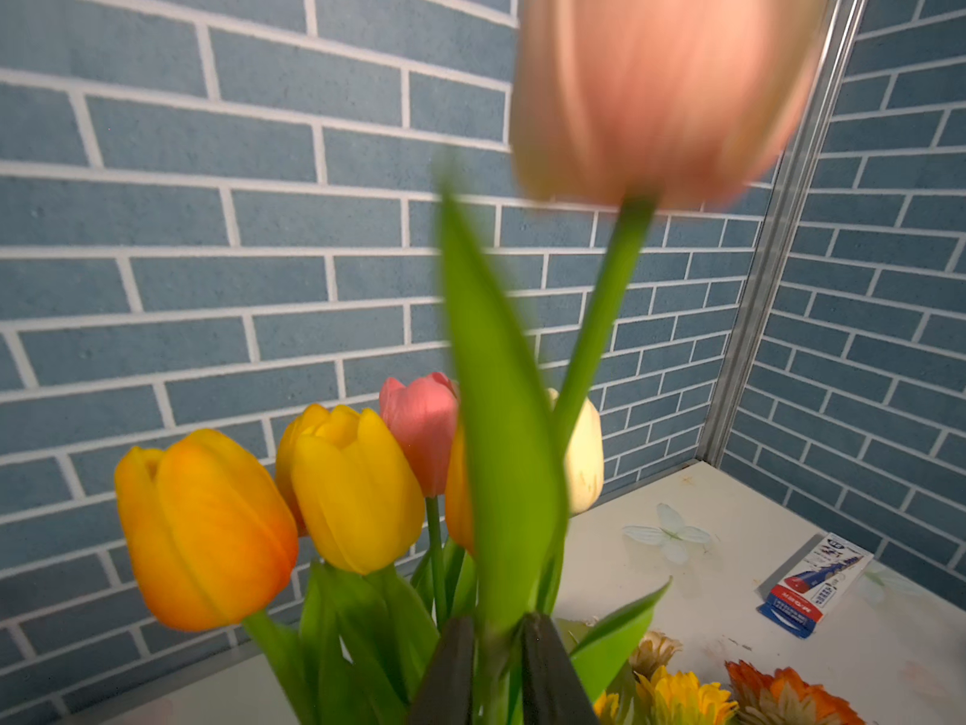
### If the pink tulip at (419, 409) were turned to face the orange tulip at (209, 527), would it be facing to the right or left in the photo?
left

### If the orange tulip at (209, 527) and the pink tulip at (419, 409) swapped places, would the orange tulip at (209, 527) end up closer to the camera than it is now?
no

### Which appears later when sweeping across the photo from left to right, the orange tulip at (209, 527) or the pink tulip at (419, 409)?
the pink tulip

